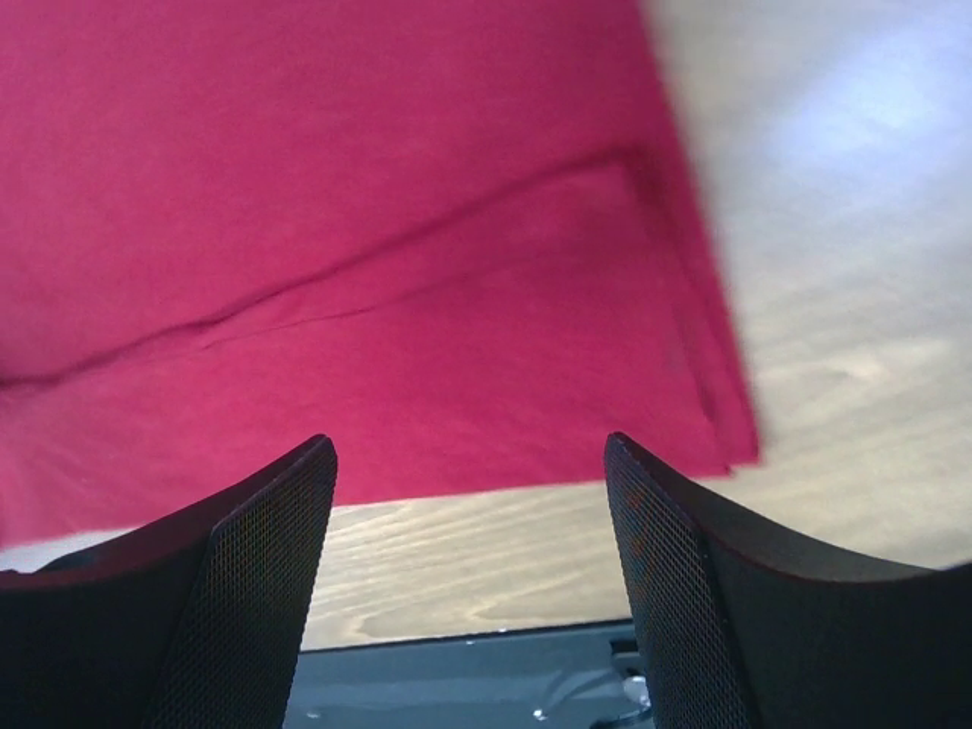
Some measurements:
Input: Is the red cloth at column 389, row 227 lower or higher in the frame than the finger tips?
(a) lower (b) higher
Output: (b)
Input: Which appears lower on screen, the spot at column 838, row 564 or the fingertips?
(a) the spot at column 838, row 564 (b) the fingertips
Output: (a)
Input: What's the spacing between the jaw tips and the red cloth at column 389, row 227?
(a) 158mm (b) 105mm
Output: (b)
